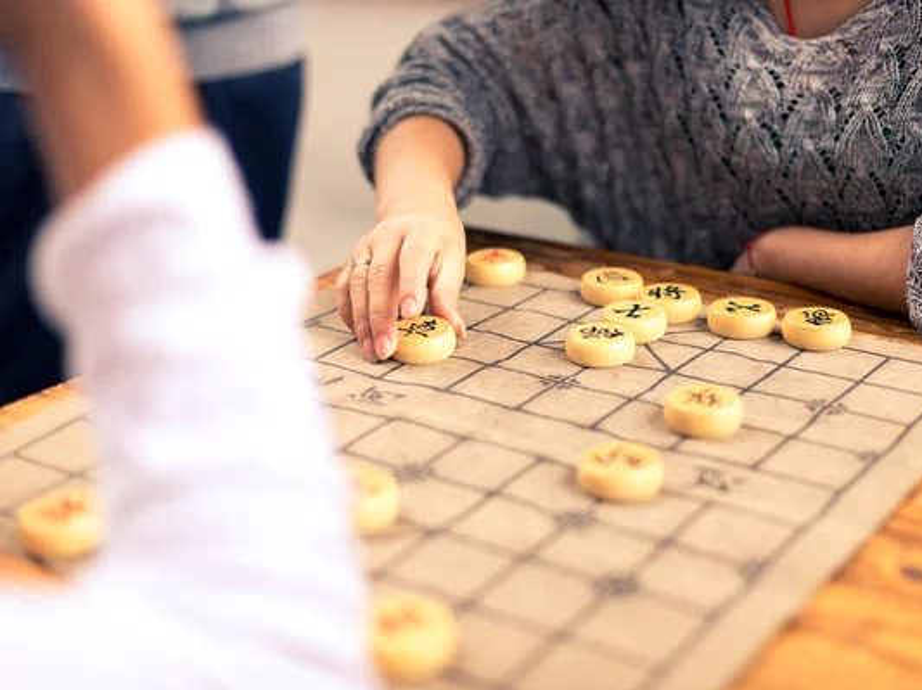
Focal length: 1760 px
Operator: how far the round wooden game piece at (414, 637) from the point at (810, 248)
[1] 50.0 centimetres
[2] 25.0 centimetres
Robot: [1] 50.0 centimetres
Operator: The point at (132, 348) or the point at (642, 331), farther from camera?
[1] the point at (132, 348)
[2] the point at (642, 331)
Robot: [2] the point at (642, 331)
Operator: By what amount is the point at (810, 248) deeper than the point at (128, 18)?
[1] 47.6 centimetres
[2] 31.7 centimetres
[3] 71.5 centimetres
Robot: [1] 47.6 centimetres
